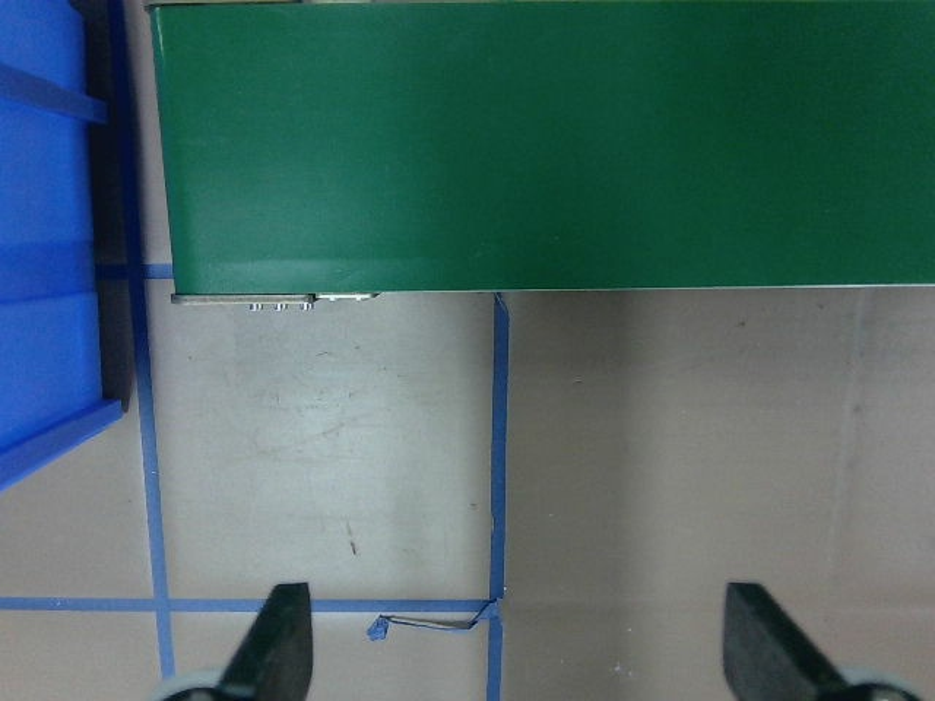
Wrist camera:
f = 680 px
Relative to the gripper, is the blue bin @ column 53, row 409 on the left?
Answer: yes
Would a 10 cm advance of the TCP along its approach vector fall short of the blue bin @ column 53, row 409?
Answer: yes
